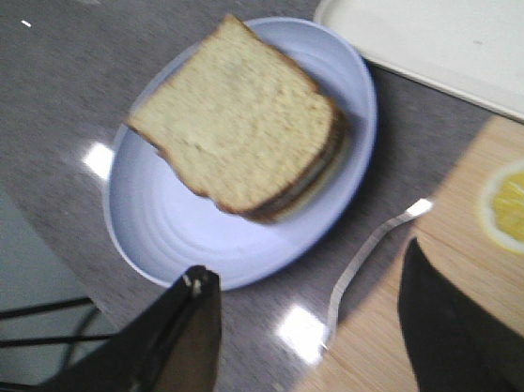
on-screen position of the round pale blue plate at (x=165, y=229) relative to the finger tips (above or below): Above
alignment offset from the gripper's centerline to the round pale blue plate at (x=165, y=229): Left: 0.109 m, down: 0.103 m
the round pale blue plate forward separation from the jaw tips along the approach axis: 0.229 m
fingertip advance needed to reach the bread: 0.204 m
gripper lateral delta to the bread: Left: 0.043 m
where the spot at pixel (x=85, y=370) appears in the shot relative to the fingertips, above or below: Below
